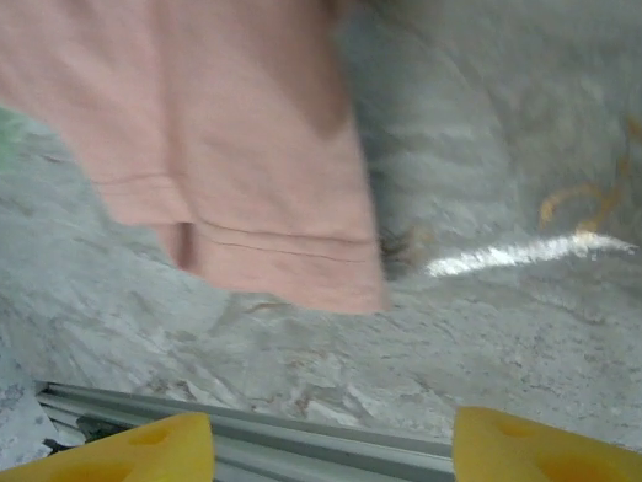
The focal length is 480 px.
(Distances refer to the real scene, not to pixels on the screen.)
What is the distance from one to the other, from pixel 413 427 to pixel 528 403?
0.178ft

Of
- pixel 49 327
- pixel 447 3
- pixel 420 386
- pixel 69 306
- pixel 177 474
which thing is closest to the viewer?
pixel 177 474

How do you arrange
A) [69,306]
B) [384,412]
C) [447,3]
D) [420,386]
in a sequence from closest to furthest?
[447,3], [420,386], [384,412], [69,306]

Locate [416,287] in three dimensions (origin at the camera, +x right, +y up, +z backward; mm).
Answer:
(31, -15, -153)

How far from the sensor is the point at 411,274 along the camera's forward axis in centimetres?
15.2

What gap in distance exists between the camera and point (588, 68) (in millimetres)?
98

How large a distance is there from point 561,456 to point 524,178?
67 millimetres

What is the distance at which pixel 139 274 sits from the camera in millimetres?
283

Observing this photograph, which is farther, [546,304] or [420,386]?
[420,386]

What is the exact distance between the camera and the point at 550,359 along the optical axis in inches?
5.27

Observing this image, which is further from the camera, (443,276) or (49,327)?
(49,327)

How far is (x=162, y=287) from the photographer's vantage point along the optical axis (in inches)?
10.66

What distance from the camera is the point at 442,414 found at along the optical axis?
0.569ft

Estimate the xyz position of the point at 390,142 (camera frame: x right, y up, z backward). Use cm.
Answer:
(2.0, 2.8, -13.5)

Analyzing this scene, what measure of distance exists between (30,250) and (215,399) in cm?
22.3

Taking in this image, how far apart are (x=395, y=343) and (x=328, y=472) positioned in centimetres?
11.9

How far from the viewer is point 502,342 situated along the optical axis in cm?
14.2

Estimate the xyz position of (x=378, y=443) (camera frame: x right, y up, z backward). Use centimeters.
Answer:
(2.6, -9.3, -21.7)

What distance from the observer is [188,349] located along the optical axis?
28.8 cm

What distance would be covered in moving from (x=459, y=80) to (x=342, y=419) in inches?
6.21

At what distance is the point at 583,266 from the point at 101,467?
0.364 feet

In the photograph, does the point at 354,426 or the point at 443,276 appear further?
the point at 354,426

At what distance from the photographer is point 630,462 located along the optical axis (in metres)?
0.07
